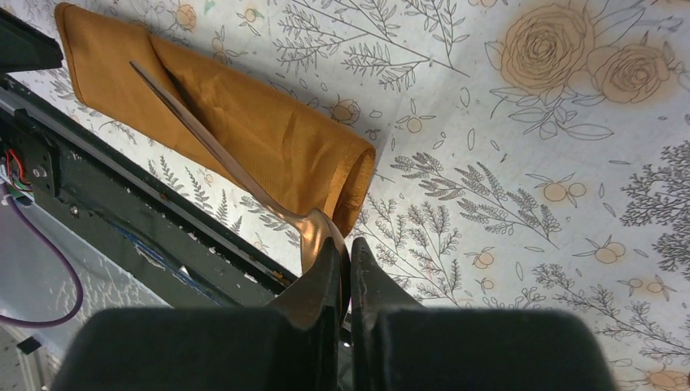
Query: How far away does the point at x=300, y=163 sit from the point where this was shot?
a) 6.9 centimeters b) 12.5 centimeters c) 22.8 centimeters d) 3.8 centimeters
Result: c
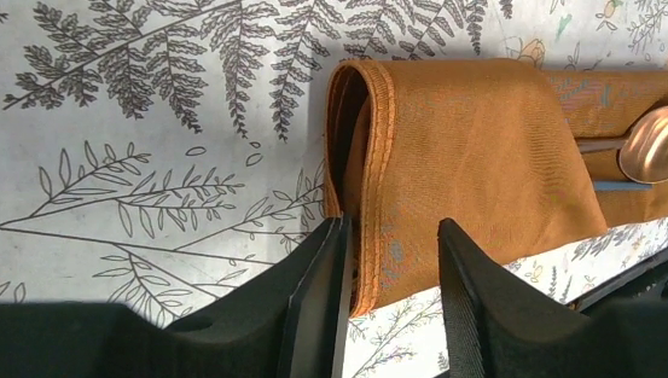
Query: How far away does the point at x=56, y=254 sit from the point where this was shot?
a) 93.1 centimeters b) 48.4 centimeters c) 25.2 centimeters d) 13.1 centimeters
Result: d
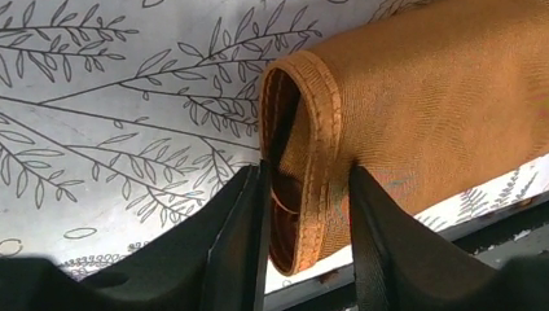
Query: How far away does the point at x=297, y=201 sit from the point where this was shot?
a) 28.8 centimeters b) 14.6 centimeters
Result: b
